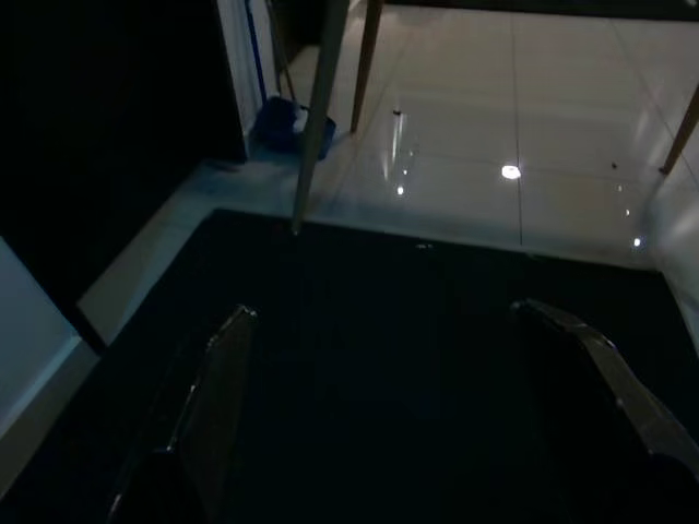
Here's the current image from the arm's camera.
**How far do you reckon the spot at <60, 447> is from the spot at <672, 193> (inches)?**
68.1

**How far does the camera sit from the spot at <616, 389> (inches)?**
2.9

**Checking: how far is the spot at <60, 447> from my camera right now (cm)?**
86.1

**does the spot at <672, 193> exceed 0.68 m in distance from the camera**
yep

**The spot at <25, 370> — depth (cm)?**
83.9

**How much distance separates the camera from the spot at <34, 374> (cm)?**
85.9

